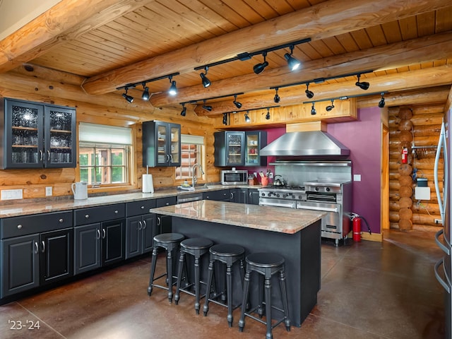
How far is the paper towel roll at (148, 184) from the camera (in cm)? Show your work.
Endpoints: (148, 173), (148, 193)
Physical span: about 33.2 cm
Apparent span = 193 - 173 = 20 px
Focal length: about 290 px
Depth = focal length * physical span / apparent span = 290 * 33.2 / 20 = 481.4 cm
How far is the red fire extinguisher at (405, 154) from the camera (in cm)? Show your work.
Endpoints: (404, 147), (404, 163)
Physical span: about 33.9 cm
Apparent span = 163 - 147 = 16 px
Depth = focal length * physical span / apparent span = 290 * 33.9 / 16 = 614.4 cm
